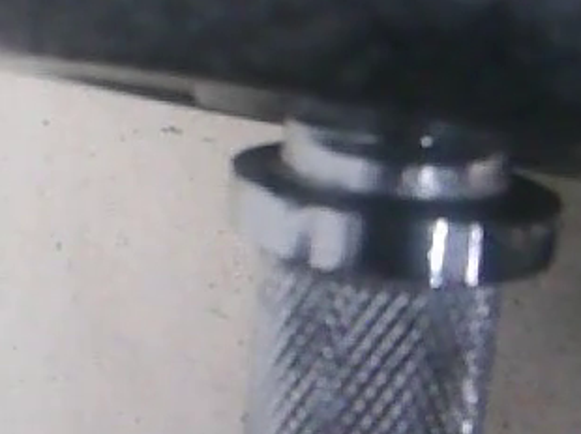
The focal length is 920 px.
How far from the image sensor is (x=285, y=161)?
0.292ft

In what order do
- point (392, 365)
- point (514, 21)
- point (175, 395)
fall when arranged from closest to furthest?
1. point (514, 21)
2. point (392, 365)
3. point (175, 395)

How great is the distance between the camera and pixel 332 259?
0.08 m

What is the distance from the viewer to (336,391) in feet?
0.29

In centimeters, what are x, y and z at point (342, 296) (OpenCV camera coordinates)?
(0.5, 0.7, 8.7)

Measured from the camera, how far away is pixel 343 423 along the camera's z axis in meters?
0.09

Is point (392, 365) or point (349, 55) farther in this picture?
point (392, 365)

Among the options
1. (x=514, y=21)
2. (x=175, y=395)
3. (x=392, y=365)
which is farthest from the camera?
(x=175, y=395)

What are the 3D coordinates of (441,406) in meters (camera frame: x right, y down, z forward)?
(0.014, 0.018, 0.090)

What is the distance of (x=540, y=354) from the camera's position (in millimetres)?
141

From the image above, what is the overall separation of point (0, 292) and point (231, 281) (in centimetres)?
5.7

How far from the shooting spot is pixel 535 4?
0.145ft

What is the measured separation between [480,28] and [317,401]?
0.05m

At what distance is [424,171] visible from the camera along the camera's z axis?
81 mm

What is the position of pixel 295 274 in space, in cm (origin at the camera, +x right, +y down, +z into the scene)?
(0.0, 0.5, 8.9)

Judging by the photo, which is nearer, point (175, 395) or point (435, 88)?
point (435, 88)

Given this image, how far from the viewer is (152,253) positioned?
0.562 feet

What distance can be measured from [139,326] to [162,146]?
0.118 feet

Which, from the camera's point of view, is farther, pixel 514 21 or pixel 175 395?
pixel 175 395

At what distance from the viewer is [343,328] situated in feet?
0.29

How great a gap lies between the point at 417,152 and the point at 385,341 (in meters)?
0.02

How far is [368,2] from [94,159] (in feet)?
0.44
